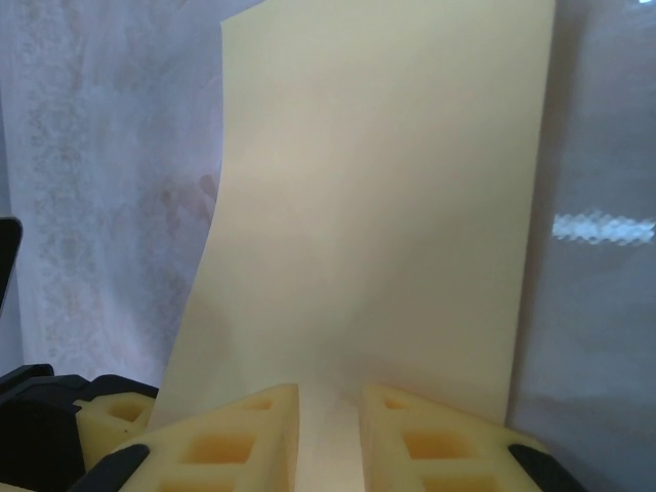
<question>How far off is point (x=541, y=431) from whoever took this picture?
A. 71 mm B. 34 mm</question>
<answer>A</answer>
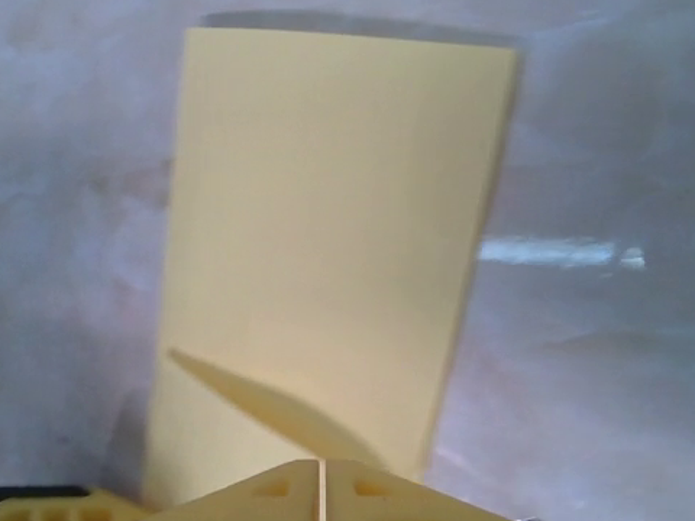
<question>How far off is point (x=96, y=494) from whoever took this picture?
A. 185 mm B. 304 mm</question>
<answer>A</answer>
